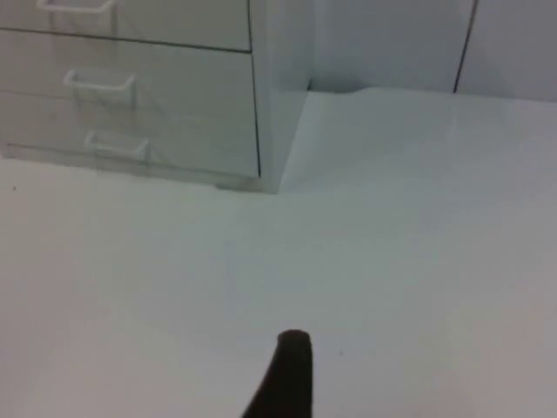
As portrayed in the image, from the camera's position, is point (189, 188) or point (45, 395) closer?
point (45, 395)

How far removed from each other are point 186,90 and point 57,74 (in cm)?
13.7

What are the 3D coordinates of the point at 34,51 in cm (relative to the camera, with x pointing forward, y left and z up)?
(52.7, 23.9, 17.0)

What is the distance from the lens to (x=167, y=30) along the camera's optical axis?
1.578 feet

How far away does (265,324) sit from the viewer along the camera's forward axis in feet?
1.553

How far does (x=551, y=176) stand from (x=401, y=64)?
0.247 m

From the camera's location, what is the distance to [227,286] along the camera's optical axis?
0.505 m

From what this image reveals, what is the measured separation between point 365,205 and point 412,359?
19.2cm

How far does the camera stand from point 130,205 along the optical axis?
1.932 feet

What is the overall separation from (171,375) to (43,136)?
0.335 meters

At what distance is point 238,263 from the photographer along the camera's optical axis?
52.6 centimetres

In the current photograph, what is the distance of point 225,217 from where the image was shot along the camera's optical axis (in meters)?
0.574

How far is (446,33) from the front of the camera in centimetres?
68.9

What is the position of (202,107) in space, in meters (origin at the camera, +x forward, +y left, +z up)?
(0.534, 0.076, 0.118)

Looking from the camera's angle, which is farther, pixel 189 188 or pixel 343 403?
pixel 189 188

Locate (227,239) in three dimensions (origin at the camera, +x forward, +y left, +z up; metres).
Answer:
(0.550, 0.052, -0.016)

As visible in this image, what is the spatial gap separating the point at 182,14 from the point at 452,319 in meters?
0.359

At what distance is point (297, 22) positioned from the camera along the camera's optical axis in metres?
0.592

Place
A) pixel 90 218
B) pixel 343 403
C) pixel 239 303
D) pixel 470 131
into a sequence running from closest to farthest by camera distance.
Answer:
pixel 343 403 < pixel 239 303 < pixel 90 218 < pixel 470 131

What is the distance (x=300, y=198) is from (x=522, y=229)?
233 millimetres

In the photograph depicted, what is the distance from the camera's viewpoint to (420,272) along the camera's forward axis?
514 millimetres

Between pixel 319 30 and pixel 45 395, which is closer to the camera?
pixel 45 395

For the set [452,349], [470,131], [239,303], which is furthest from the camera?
[470,131]
